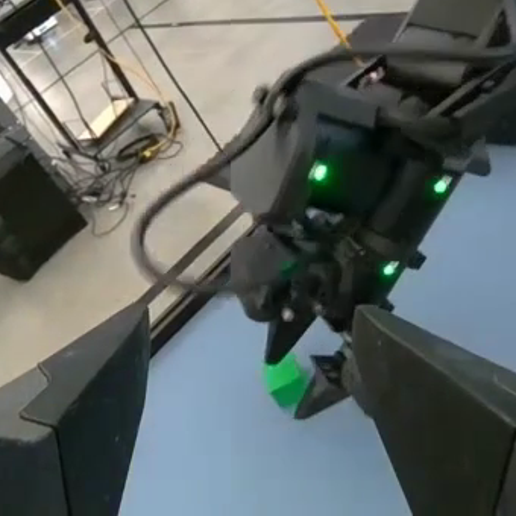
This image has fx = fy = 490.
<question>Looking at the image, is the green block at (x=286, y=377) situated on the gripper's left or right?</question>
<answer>right</answer>
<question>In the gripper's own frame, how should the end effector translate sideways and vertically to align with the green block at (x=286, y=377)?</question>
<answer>right 2.1 inches, down 7.4 inches</answer>
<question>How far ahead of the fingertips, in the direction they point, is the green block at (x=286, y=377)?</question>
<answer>10.1 inches</answer>
